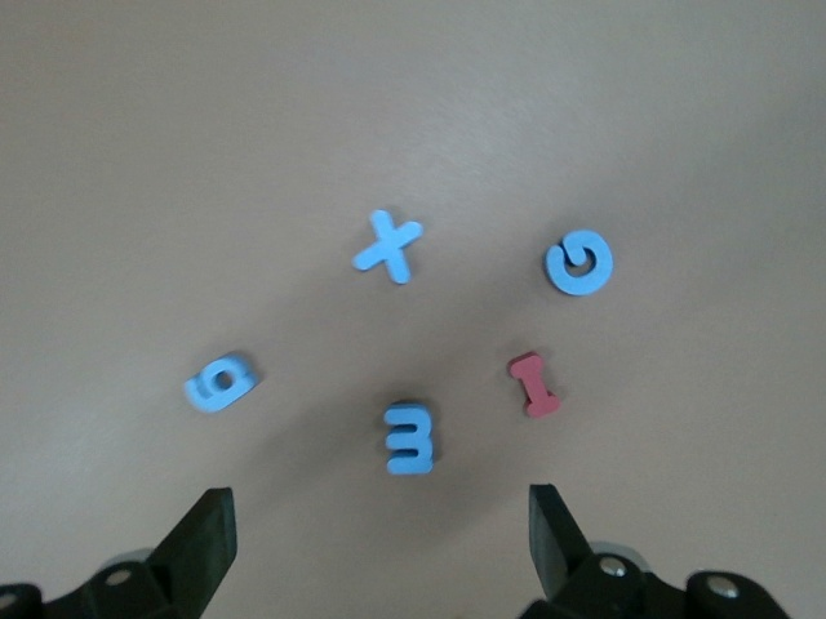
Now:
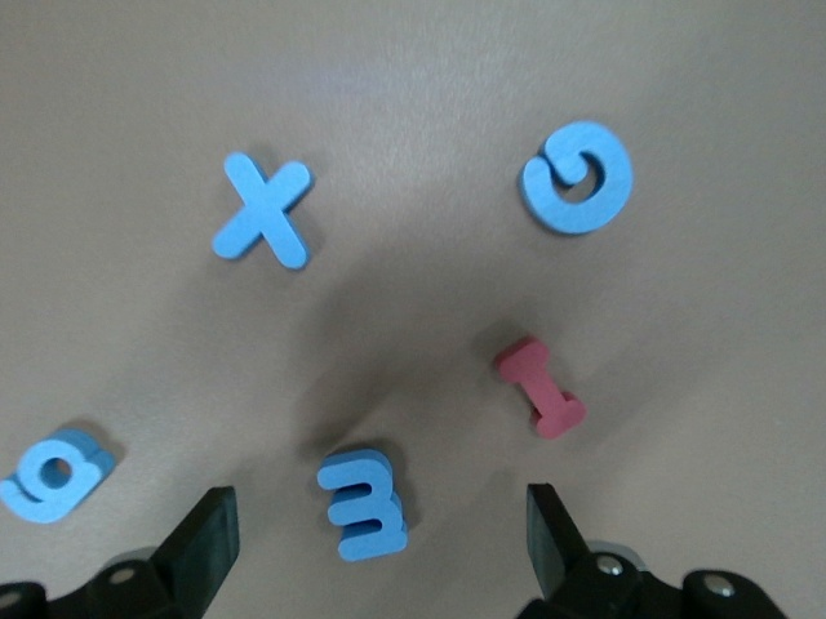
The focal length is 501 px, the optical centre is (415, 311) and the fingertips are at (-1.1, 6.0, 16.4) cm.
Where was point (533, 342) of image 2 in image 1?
[535, 355]
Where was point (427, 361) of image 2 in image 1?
[467, 355]
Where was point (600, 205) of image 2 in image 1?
[590, 281]
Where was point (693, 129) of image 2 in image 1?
[655, 246]
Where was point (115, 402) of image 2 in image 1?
[268, 344]
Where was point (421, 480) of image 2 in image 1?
[448, 430]
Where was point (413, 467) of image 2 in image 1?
[445, 421]
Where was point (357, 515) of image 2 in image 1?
[404, 444]
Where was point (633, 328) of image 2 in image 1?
[598, 359]
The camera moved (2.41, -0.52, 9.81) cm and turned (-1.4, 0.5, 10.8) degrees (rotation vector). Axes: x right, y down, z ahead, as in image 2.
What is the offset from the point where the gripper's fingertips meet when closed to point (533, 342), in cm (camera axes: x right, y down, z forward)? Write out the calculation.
Same point in image 1: (535, 355)
Lens distortion: small
With the camera's turn undone = (535, 355) rotated by (1.4, -0.5, -10.8) degrees = (535, 320)
Disparity in y = 320 − 342 = -22 px
Pixels from centre = 320 − 311 = 9 px
Depth = (focal length × move down − pixels from centre × move ahead) ÷ disparity = (501 × (-0.52) − 9 × 9.81) ÷ (-22) = (-260.52 − 88.29) ÷ (-22) = -348.81 ÷ (-22) = 15.9 cm
Right of the camera = (x − centre x) × depth ÷ focal length = (533 − 415) × 15.9 ÷ 501 = 3.7 cm
Down from the camera = (y − centre y) × depth ÷ focal length = (342 − 311) × 15.9 ÷ 501 = 1.0 cm
From the fingertips = (right, down, depth) − fingertips = (3.7, 1.0, 15.9) − (-1.1, 6.0, 16.4) = (4.8, -5.0, -0.5) cm
Between the fingers? no
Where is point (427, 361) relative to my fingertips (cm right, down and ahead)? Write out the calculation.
Same point in image 1: (467, 355)
Lens distortion: small
With the camera's turn undone = (467, 355) rotated by (1.4, -0.5, -10.8) degrees = (469, 333)
Disparity in x = 469 − 427 = 42 px
Pixels from centre = 469 − 415 = 54 px
Depth = (focal length × move right − pixels from centre × move ahead) ÷ disparity = (501 × 2.41 − 54 × 9.81) ÷ 42 = (1207.41 − 529.74) ÷ 42 = 677.67 ÷ 42 = 16.1 cm
Right of the camera = (x − centre x) × depth ÷ focal length = (427 − 415) × 16.1 ÷ 501 = 0.4 cm
Down from the camera = (y − centre y) × depth ÷ focal length = (361 − 311) × 16.1 ÷ 501 = 1.6 cm
From the fingertips = (right, down, depth) − fingertips = (0.4, 1.6, 16.1) − (-1.1, 6.0, 16.4) = (1.5, -4.4, -0.3) cm
Between the fingers? no
